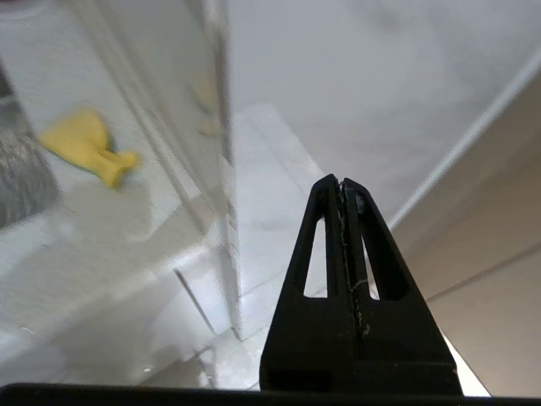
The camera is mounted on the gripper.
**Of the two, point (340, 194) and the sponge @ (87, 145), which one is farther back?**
That's the sponge @ (87, 145).

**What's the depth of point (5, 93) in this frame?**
I'd say 65.5 cm.

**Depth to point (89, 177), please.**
41.5 cm or so.

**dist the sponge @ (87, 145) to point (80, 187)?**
I get 5.6 cm.

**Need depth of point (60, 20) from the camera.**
Its depth is about 54.6 cm.

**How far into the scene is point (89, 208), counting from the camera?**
Roughly 39.5 cm.

